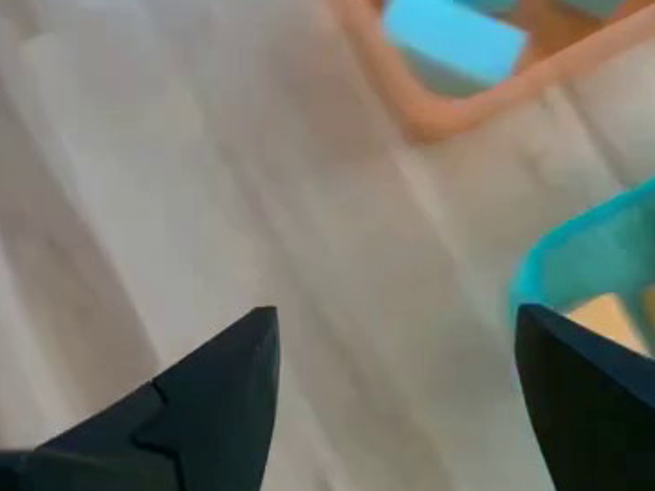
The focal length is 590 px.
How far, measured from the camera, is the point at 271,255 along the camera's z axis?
26.8cm

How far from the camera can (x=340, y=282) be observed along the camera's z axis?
0.266 meters

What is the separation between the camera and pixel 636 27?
258mm

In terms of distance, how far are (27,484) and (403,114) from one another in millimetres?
259

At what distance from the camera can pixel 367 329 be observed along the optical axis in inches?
10.32

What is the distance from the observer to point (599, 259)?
10.43 inches

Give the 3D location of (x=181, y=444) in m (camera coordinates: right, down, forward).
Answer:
(-0.015, 0.020, 0.061)

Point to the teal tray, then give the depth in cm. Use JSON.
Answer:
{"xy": [554, 273], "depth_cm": 26.5}

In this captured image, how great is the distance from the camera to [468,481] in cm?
25.1

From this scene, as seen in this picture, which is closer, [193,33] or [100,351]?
[100,351]

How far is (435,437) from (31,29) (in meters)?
0.272

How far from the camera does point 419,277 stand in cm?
26.6

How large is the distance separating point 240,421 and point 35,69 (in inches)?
10.46

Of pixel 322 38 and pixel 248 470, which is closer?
pixel 248 470

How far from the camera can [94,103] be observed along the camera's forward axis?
0.923 ft

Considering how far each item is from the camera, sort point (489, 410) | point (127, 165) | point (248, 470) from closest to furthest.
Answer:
point (248, 470) < point (489, 410) < point (127, 165)

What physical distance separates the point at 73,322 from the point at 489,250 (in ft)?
0.624

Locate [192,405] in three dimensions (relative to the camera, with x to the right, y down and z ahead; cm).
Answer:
(-1.6, 1.8, 6.9)
